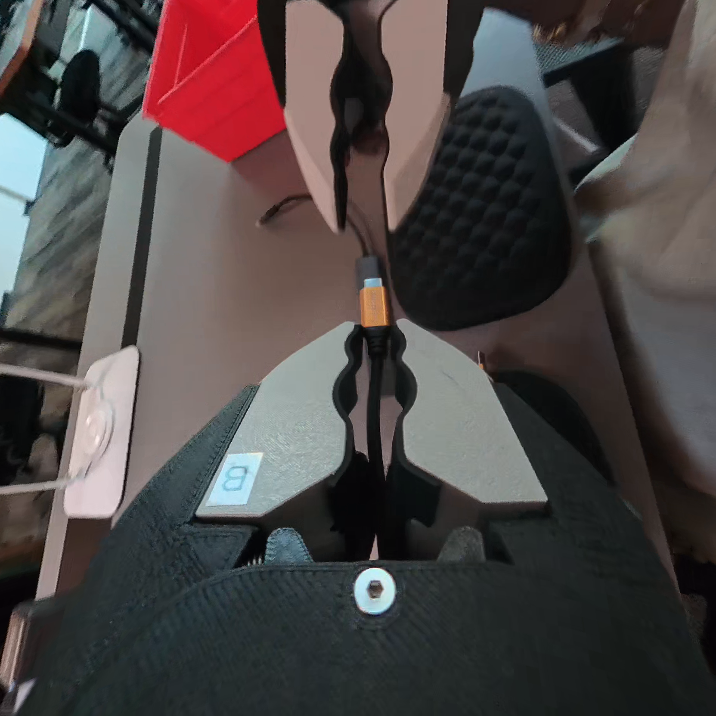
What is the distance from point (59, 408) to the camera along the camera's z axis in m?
2.520

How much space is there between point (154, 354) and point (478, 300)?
0.444 m

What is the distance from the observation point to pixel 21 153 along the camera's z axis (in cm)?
408.3

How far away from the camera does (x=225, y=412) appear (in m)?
0.088

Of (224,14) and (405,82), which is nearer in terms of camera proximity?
(405,82)

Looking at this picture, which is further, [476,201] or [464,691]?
[476,201]

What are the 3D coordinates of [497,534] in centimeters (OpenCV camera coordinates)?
(2.5, 3.1, 6.0)

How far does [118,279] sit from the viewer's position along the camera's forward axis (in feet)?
2.000

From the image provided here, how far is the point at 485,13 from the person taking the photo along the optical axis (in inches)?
11.41

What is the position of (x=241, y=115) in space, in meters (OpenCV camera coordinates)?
(-0.131, -0.276, 0.398)

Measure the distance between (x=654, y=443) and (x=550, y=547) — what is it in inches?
7.30

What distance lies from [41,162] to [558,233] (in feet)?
19.533

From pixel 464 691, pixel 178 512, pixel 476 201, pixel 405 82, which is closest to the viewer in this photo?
pixel 464 691

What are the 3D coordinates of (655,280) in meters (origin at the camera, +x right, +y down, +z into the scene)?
(0.164, -0.043, 0.181)

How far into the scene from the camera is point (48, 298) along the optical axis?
3160 mm

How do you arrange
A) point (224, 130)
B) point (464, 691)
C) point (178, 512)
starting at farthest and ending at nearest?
point (224, 130), point (178, 512), point (464, 691)

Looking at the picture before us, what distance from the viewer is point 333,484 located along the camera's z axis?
7.0 cm

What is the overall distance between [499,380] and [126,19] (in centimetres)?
362.5

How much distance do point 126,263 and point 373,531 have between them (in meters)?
0.603

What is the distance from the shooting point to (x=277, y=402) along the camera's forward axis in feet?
0.296

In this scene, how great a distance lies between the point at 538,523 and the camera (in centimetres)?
6.1

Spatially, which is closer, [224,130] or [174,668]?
[174,668]
